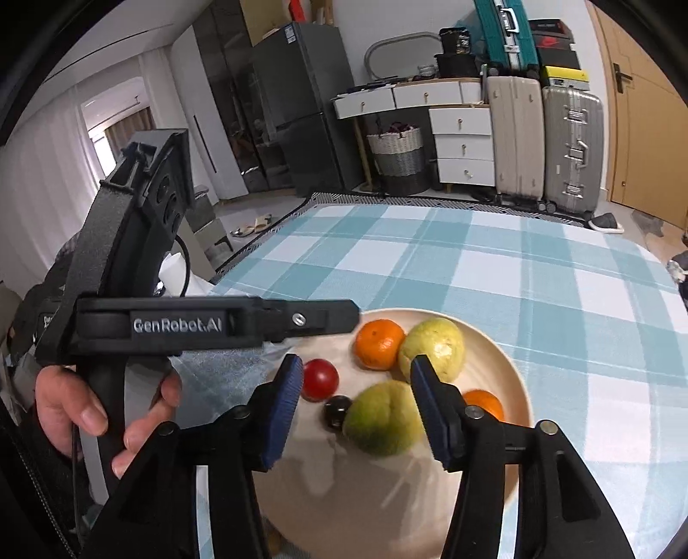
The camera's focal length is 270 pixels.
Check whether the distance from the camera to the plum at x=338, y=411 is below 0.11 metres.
No
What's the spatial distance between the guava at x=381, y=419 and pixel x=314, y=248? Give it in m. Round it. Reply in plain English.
Best guess: 0.33 metres.
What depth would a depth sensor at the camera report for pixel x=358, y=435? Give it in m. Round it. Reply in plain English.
Pixel x=358, y=435 sits about 0.14 metres away.
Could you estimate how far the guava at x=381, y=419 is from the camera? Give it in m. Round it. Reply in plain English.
Close to 0.14 metres.
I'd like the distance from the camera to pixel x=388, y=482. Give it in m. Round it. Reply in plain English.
0.15 metres from the camera.
